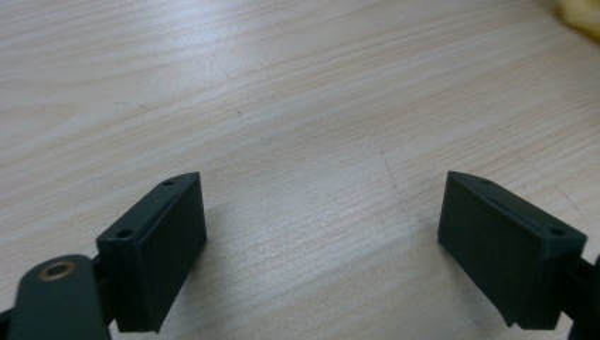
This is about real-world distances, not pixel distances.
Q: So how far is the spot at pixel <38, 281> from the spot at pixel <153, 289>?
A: roughly 1.9 cm
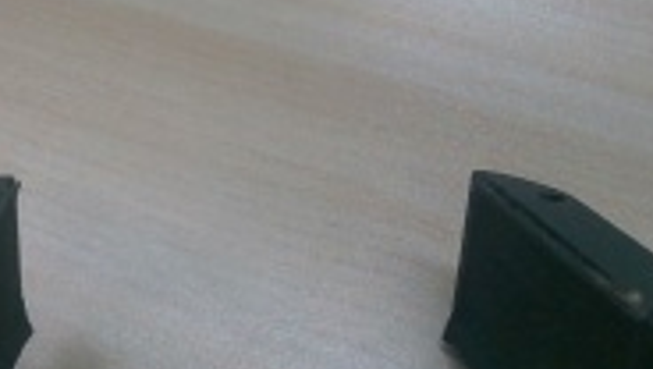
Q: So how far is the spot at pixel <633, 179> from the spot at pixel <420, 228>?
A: roughly 3.3 cm
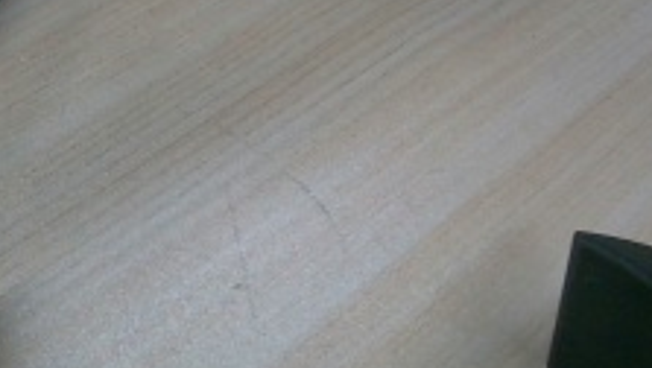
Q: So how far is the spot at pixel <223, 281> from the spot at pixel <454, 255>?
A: roughly 4.0 cm
